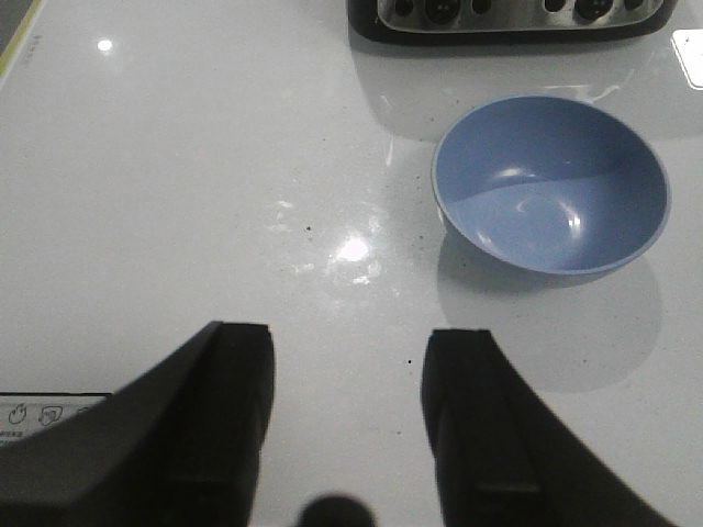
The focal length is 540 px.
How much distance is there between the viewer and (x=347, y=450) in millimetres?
296

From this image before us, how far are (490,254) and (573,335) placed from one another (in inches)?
3.21

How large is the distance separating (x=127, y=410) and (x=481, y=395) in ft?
0.183

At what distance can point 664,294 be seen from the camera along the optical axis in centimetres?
33.4

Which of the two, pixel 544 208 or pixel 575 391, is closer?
pixel 575 391

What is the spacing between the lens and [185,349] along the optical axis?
100 mm

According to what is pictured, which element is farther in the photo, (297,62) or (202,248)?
(297,62)

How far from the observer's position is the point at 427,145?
0.412 meters

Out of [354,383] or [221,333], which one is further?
[354,383]

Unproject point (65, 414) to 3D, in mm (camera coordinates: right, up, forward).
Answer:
(-164, -100, 311)

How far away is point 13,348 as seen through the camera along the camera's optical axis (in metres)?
0.339

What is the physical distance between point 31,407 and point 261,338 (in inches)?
10.86

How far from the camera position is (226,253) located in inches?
14.52

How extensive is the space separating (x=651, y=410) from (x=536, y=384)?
2.41 inches

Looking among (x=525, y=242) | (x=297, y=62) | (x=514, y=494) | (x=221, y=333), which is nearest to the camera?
(x=514, y=494)

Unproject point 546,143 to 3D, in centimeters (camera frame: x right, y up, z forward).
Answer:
(13.2, 6.5, 36.9)

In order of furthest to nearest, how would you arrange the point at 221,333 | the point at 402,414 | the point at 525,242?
the point at 525,242 → the point at 402,414 → the point at 221,333

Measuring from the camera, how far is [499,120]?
360mm

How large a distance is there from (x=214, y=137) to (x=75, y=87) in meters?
0.146

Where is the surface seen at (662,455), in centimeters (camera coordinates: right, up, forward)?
(16.3, -11.4, 28.5)

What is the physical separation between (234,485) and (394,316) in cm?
26.3

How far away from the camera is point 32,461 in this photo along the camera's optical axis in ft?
0.220

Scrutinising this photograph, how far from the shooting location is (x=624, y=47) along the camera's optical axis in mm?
456
